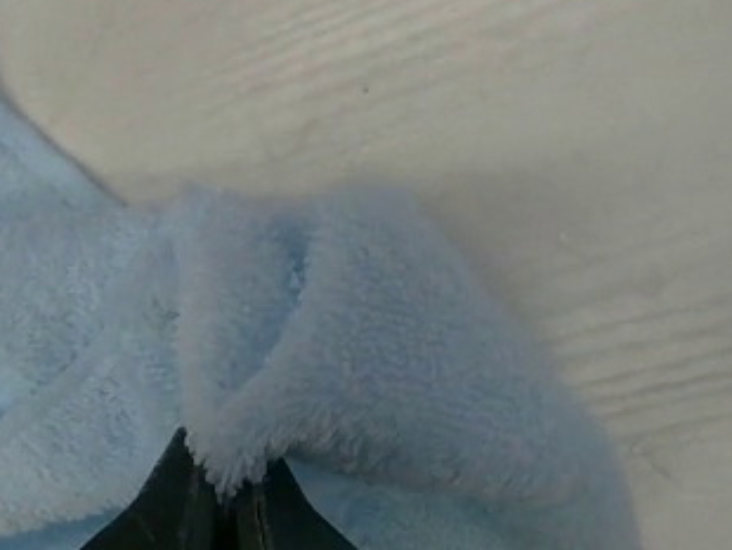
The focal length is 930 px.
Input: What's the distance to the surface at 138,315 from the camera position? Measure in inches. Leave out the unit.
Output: 7
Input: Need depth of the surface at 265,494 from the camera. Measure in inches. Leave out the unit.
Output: 4
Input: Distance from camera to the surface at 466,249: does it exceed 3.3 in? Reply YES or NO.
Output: YES
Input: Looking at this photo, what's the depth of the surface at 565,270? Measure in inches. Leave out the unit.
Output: 8
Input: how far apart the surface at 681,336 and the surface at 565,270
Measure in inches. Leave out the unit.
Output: 1
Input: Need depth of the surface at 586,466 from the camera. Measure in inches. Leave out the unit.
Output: 7
